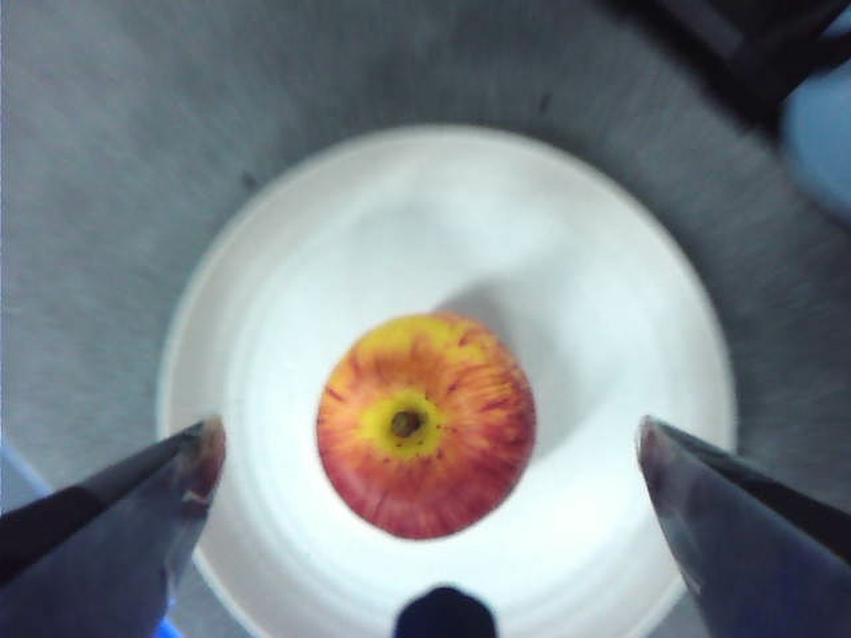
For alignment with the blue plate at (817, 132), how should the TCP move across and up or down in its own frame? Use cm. The gripper should go 13.1 cm to the right and 5.7 cm up.
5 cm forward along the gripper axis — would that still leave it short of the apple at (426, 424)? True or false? False.
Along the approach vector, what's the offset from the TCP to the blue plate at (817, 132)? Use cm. Looks like 10.0 cm.
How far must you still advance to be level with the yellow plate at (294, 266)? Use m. 0.116 m or so.
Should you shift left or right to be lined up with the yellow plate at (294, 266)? Left, I think.
